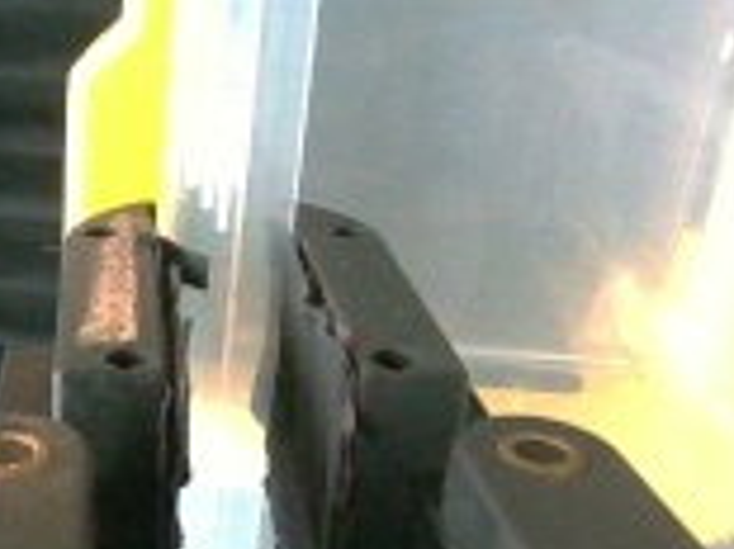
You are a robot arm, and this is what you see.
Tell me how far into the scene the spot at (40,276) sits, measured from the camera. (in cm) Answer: 202.0 centimetres
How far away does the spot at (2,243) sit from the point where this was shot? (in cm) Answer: 199.1 centimetres
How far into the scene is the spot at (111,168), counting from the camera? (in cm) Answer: 14.8 centimetres
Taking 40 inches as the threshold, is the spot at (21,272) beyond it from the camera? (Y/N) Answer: Y
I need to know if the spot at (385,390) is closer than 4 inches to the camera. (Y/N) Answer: Y
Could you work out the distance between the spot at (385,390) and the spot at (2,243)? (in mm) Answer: 2046 millimetres
